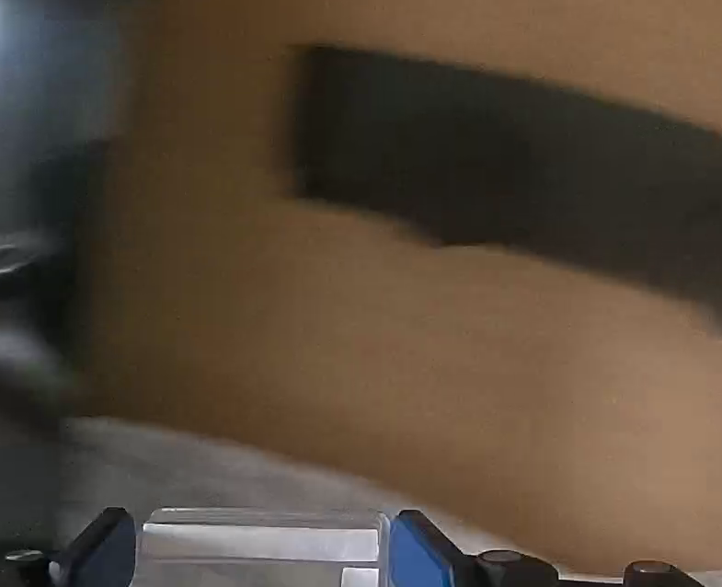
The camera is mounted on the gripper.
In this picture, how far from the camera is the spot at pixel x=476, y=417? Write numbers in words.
three hundred forty-four millimetres
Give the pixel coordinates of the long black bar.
x=619, y=201
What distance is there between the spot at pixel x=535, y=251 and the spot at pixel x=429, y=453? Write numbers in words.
one hundred eighteen millimetres
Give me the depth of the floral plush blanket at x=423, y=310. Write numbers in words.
not in this picture
